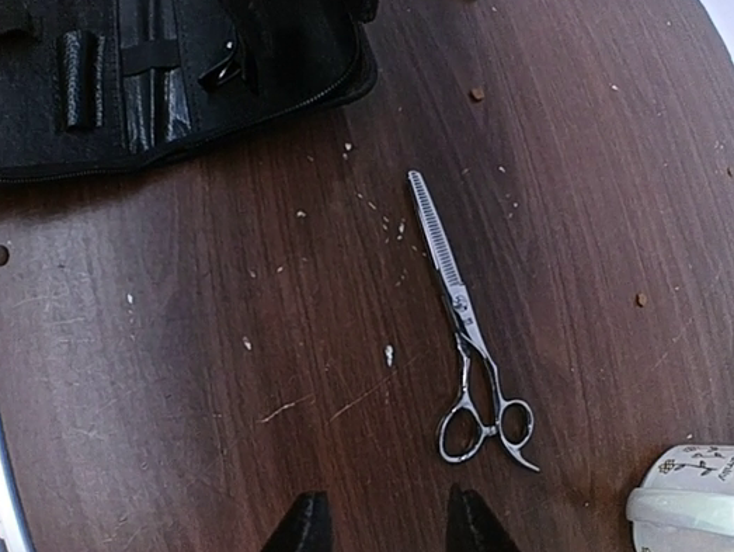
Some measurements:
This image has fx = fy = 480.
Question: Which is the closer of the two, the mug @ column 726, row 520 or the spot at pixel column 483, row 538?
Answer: The spot at pixel column 483, row 538

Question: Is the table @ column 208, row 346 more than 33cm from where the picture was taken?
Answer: No

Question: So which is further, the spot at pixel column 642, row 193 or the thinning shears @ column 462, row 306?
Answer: The spot at pixel column 642, row 193

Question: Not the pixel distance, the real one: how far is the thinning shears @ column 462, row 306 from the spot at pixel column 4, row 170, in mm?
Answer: 220mm

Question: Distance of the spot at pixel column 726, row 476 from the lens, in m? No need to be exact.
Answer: 0.19m

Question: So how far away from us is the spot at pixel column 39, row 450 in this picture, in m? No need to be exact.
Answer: 0.16m

